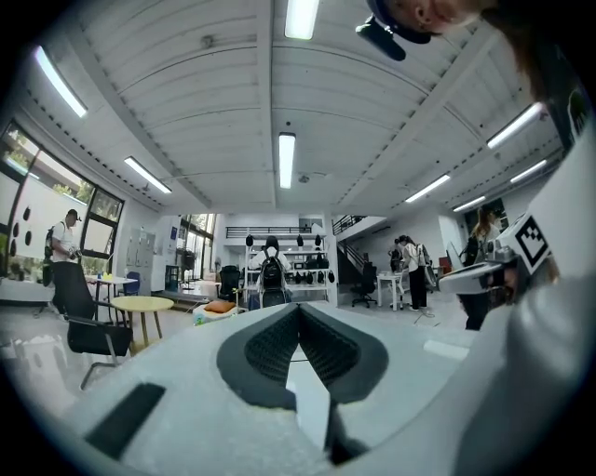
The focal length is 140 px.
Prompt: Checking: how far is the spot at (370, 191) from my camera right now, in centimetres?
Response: It's about 330.8 centimetres away.

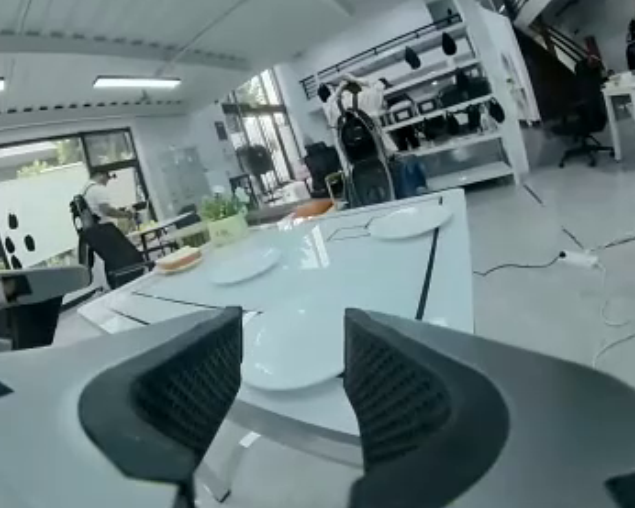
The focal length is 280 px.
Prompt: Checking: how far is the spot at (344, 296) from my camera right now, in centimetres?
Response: It's about 36.5 centimetres away.

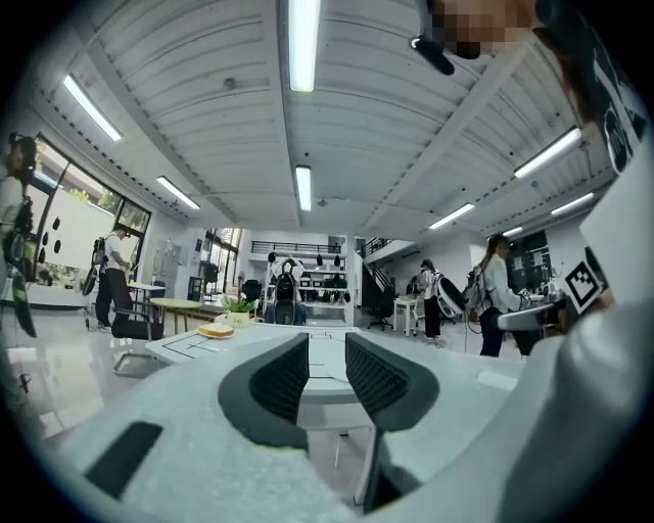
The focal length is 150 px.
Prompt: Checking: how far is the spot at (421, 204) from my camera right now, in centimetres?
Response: It's about 307.7 centimetres away.

